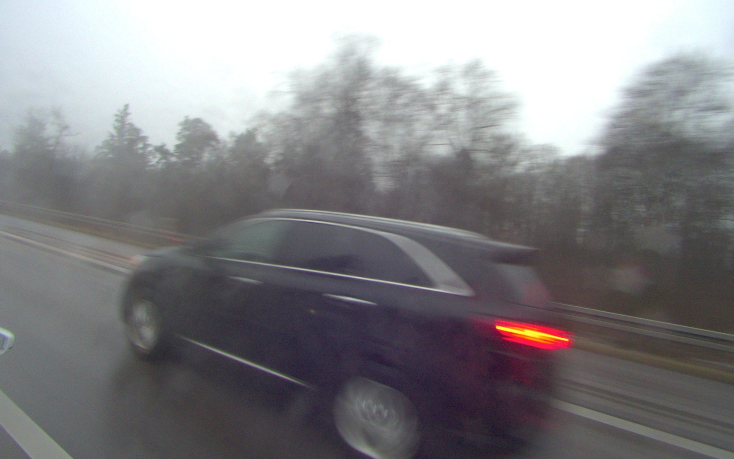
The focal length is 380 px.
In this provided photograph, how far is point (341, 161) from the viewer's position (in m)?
24.4

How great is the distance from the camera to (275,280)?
9.24 feet

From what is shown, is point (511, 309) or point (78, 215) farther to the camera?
point (78, 215)

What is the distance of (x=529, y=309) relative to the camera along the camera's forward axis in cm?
208

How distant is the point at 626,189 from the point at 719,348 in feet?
119

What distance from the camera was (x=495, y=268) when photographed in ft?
7.38

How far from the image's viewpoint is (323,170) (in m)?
23.4

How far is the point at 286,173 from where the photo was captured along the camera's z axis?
22.9 m

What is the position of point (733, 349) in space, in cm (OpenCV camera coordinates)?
(643, 187, 665)

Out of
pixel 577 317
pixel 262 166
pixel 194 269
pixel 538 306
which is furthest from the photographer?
pixel 262 166

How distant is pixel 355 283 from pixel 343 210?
22.7 meters

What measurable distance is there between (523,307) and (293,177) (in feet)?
66.6

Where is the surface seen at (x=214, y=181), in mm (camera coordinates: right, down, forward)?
(-8411, -3069, 20566)

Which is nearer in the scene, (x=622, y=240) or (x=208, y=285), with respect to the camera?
(x=208, y=285)

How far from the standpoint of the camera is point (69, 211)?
30.0 metres

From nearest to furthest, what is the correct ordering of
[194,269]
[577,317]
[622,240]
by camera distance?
[577,317]
[194,269]
[622,240]

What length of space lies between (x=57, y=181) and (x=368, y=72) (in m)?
38.1

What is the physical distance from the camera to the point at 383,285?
9.70 ft

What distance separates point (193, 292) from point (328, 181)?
70.7ft

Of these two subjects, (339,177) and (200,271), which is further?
(339,177)

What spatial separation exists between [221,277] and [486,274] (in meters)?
2.12

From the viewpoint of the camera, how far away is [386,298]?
268 cm

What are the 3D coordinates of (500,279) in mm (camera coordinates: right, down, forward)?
(736, 209, 2100)
